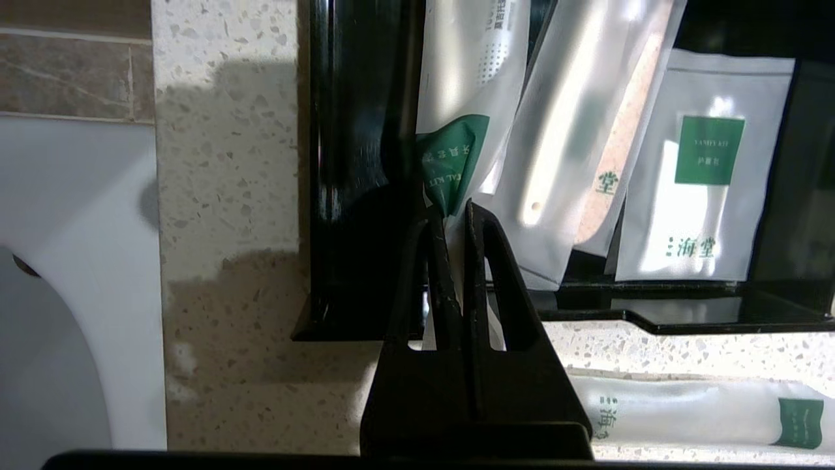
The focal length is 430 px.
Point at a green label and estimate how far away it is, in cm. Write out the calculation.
Position in the image: (460, 125)
Endpoints: (431, 201), (458, 118)
Span in pixels = sqrt((458 - 431)^2 + (201 - 118)^2) = 87 px
True span ≈ 3.1 cm
Depth = focal length * true span / span in pixels = 430 * 3.1 / 87 = 15.3 cm
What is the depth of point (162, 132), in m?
0.169
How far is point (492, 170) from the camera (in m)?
0.158
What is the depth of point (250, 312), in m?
0.185
